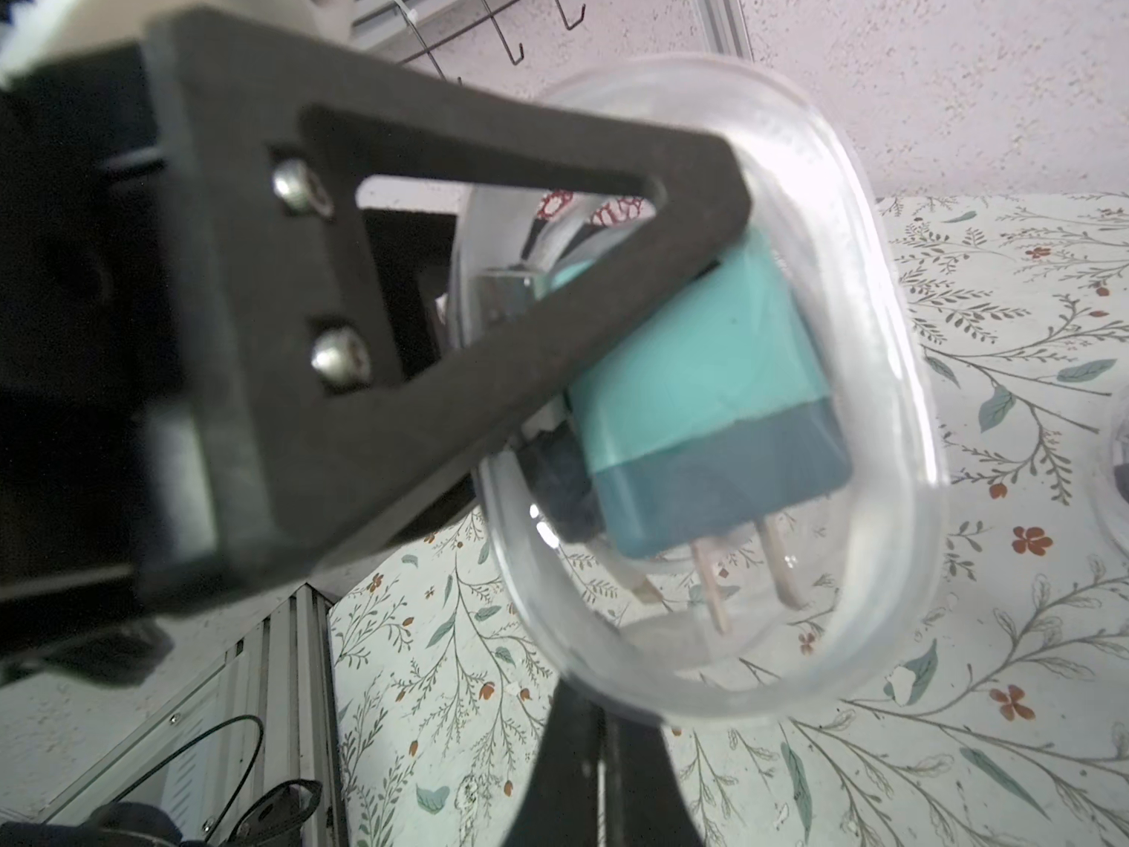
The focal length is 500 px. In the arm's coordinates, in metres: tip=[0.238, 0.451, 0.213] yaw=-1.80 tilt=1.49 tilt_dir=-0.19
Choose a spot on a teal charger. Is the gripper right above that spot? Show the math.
Teal charger: pixel (705, 417)
Where the gripper would land: (604, 676)
Error right in the picture ~ 0.037 m
Error up in the picture ~ 0.005 m
Picture right, in the arm's axes = (cos(yaw), sin(yaw)) = (cos(-1.80), sin(-1.80)) = (-0.227, -0.974)
Picture up, in the arm's axes = (-sin(yaw), cos(yaw)) = (0.974, -0.227)
Move = error right * picture right + error up * picture up = 0.037 * (-0.227, -0.974) + 0.005 * (0.974, -0.227) = (-0.004, -0.037) m
Goal = tip + move = (0.238, 0.451) + (-0.004, -0.037) = (0.234, 0.414) m
Distance to move = sqrt((-0.004)**2 + (-0.037)**2) = 0.037 m
Lined up (within 0.02 m)? 0.037 >= 0.02, so no
